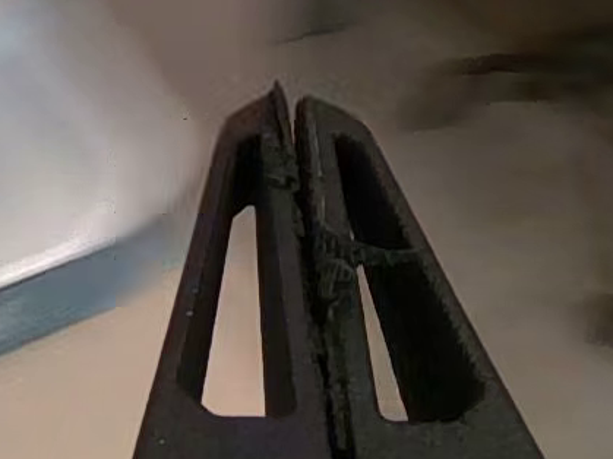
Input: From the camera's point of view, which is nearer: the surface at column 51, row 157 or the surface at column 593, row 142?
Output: I'd say the surface at column 51, row 157.
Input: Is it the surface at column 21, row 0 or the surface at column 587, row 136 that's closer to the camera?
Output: The surface at column 21, row 0 is closer.
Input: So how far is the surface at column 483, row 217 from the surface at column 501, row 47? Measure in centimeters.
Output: 50 centimeters or so.
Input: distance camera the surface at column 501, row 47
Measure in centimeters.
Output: It's 228 centimeters away.
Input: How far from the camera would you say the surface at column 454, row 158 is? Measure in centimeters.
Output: The depth is 211 centimeters.
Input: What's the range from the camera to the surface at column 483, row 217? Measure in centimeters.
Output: Approximately 199 centimeters.
